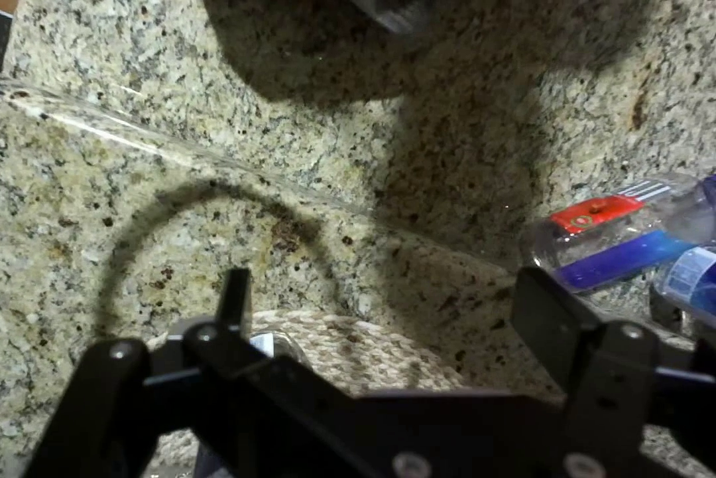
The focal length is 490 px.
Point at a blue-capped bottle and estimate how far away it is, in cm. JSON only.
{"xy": [626, 231], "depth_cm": 41.6}
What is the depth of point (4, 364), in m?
0.33
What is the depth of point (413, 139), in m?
0.42
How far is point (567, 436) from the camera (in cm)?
7.5
